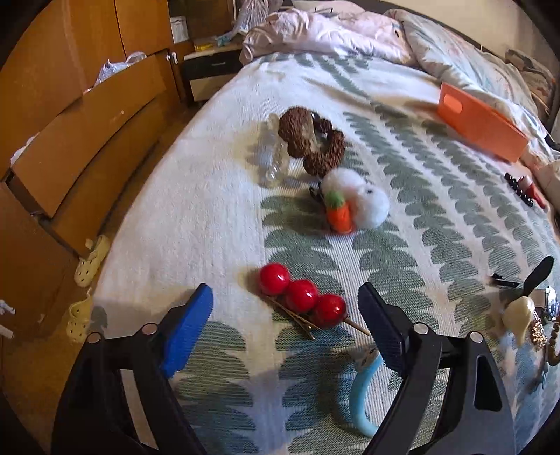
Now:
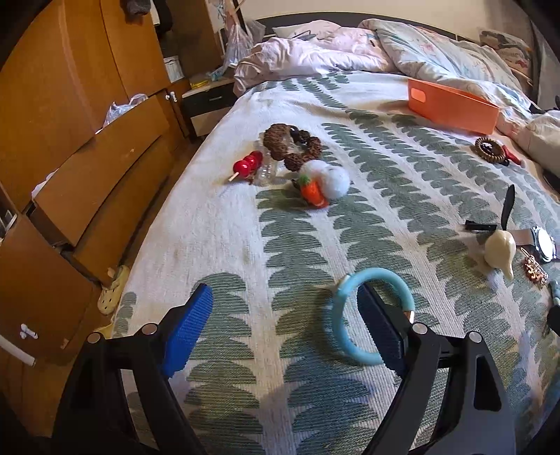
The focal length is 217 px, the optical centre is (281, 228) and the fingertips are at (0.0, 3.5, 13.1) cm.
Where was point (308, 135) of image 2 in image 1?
[330, 126]
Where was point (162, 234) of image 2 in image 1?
[136, 239]
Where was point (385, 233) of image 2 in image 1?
[417, 281]
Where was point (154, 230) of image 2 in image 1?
[127, 229]
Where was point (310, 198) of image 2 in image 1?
[337, 225]
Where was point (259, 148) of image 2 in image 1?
[269, 133]
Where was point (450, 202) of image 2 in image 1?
[482, 248]
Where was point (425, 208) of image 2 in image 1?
[458, 251]
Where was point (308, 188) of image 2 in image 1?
[339, 213]
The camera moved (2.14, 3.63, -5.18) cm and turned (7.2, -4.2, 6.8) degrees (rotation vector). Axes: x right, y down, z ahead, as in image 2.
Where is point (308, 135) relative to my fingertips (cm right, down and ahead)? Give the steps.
Match in image 1: (330, 126)
Lens distortion: large, but it has little effect on this depth
Without the rotation = (330, 126) rotated by (-7.2, 4.2, -6.8) degrees = (334, 150)
Shift in x = 334 - 308 = 26 px
Pixels from centre = 334 - 281 = 53 px
Depth = (focal length * move right - pixels from centre * move ahead) / shift = (217 * 2.14 - 53 * (-5.18)) / 26 = (464.38 - (-274.54)) / 26 = 738.92 / 26 = 28.4 cm
Right of the camera ≈ 3.9 cm
Down from the camera ≈ -13.1 cm
From the fingertips = (right, down, depth) - fingertips = (3.9, -13.1, 28.4) - (0.0, 3.5, 13.1) = (3.9, -16.6, 15.3) cm
If I closed now, would that point be between the fingertips? no
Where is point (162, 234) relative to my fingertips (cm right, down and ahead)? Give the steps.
Match in image 1: (136, 239)
Lens distortion: large, but it has little effect on this depth
Without the rotation = (136, 239) rotated by (-7.2, 4.2, -6.8) degrees = (159, 281)
Shift in y = 281 - 234 = 47 px
Pixels from centre = 281 - 228 = 53 px
Depth = (focal length * move down - pixels from centre * move ahead) / shift = (217 * 3.63 - 53 * (-5.18)) / 47 = (787.71 - (-274.54)) / 47 = 1062.25 / 47 = 22.6 cm
Right of the camera ≈ -13.9 cm
Down from the camera ≈ 0.7 cm
From the fingertips = (right, down, depth) - fingertips = (-13.9, 0.7, 22.6) - (0.0, 3.5, 13.1) = (-13.9, -2.8, 9.5) cm
If I closed now, would that point be between the fingertips? no
